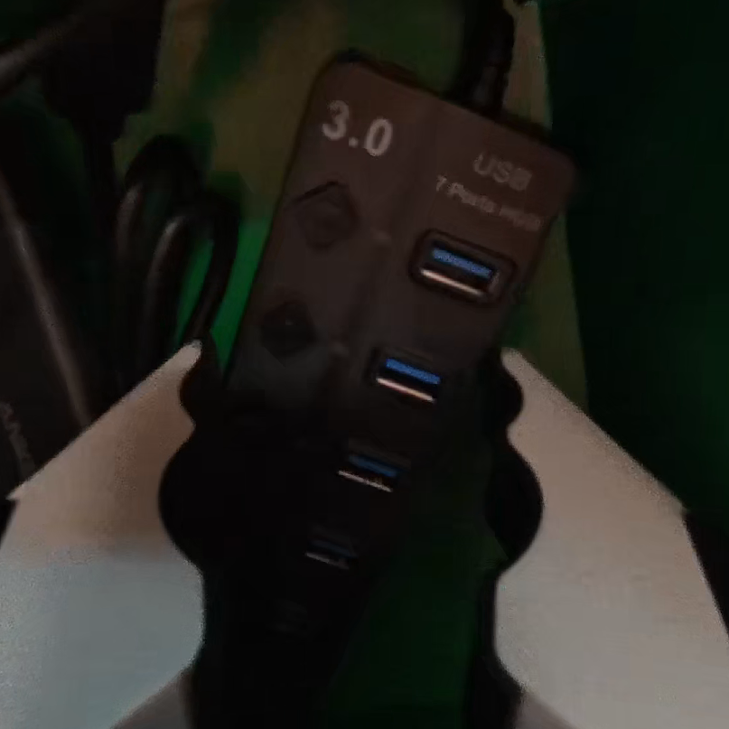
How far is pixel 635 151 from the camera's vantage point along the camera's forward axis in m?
0.103

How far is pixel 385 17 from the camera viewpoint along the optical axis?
0.436 feet

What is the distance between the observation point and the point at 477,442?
0.163 m

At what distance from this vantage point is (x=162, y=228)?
129mm

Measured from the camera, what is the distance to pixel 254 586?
15.5 cm

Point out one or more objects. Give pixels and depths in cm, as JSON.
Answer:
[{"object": "black USB hub", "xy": [387, 294], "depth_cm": 12.8}]

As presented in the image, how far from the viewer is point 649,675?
0.069m

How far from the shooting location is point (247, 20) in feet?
0.440
